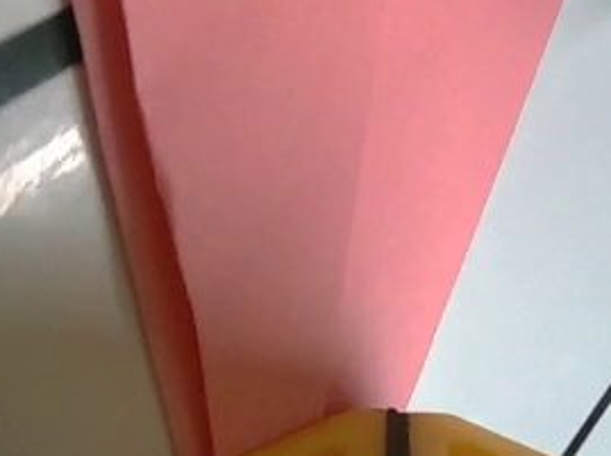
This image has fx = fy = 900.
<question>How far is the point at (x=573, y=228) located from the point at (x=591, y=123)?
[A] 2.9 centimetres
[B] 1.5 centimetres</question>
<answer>[B]</answer>
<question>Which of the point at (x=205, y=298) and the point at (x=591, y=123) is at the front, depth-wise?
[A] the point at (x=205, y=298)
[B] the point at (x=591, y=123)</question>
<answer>[A]</answer>
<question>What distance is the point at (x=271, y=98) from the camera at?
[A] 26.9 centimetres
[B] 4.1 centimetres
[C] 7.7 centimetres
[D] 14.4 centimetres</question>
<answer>[C]</answer>
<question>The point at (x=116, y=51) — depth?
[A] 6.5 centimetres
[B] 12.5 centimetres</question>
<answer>[A]</answer>
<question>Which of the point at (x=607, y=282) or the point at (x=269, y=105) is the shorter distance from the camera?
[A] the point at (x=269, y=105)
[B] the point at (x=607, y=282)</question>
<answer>[A]</answer>
